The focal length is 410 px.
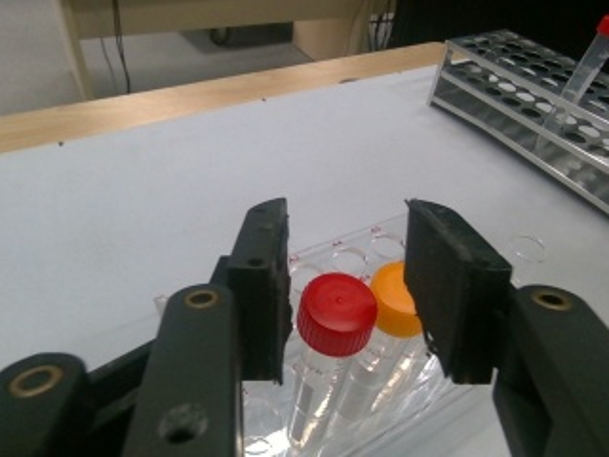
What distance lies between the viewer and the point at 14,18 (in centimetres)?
222.0

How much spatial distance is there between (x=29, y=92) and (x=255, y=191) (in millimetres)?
1823

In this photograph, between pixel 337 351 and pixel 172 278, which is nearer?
pixel 337 351

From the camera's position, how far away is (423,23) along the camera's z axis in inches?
54.10

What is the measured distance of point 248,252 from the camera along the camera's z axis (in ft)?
0.273

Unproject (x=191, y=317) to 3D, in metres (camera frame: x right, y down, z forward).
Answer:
(-0.019, 0.015, 0.070)

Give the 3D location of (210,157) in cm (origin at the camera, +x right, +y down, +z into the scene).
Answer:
(-8.2, -6.2, 36.0)

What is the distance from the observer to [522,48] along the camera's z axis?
0.431 m

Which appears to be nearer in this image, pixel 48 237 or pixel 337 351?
pixel 337 351

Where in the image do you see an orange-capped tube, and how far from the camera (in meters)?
(392,296), 0.113 meters

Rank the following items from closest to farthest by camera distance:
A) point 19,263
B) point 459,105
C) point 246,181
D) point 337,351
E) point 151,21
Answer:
1. point 337,351
2. point 19,263
3. point 246,181
4. point 459,105
5. point 151,21

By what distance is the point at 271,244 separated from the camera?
86 millimetres

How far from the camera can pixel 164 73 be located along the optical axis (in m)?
1.917

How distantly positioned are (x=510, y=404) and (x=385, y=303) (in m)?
0.044

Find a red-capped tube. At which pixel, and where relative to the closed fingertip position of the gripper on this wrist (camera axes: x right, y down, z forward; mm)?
(337,315), offset (-2, 20, -6)

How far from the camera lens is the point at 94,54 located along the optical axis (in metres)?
1.926

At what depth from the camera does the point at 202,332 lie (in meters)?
0.066

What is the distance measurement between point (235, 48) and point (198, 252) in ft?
7.129

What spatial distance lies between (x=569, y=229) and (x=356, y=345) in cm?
31.2
